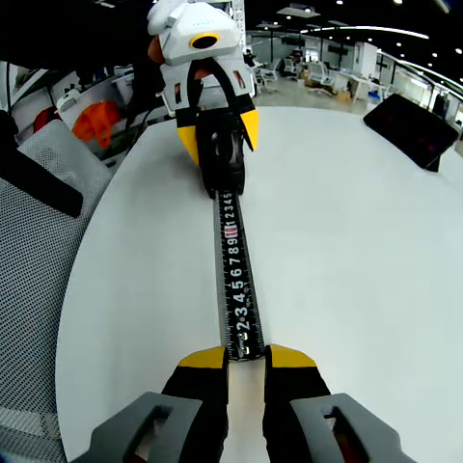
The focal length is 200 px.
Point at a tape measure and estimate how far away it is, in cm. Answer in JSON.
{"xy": [243, 340], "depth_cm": 11.7}
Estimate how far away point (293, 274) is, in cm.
15.7
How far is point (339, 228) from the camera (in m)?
0.184
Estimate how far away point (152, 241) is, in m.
0.184
